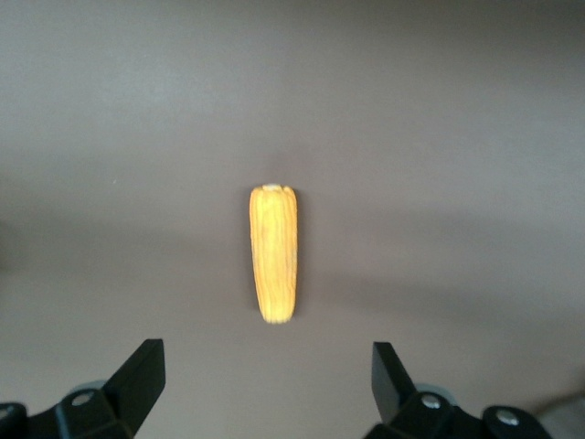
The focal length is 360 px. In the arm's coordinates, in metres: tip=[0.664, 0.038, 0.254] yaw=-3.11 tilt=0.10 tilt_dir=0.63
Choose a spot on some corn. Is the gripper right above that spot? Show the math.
Corn: at (272, 201)
Spot straight below the gripper: (300, 235)
Offset right in the picture ≈ -0.027 m
Offset up in the picture ≈ 0.045 m
Picture right, in the arm's axes = (cos(yaw), sin(yaw)) = (cos(-3.11), sin(-3.11)) = (-1.000, -0.032)
Picture up, in the arm's axes = (-sin(yaw), cos(yaw)) = (0.032, -1.000)
Move = offset right × picture right + offset up × picture up = -0.027 × (-1.000, -0.032) + 0.045 × (0.032, -1.000) = (0.028, -0.044) m
Target = tip + move = (0.664, 0.038) + (0.028, -0.044) = (0.692, -0.006) m
Distance to move = √(0.028² + (-0.044)²) = 0.052 m
Lined up (within 0.02 m)? 0.052 ≥ 0.02, so no
